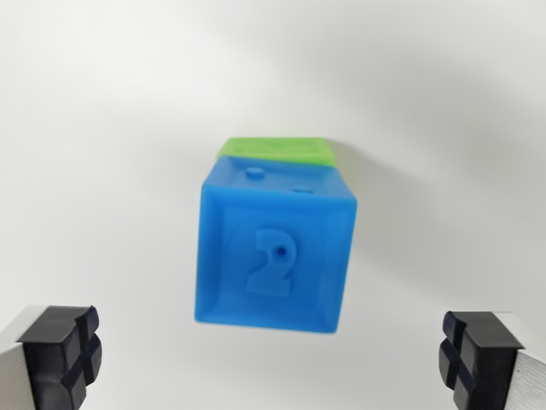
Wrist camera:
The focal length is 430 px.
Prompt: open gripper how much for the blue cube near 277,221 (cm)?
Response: It's about 5.3 cm across.

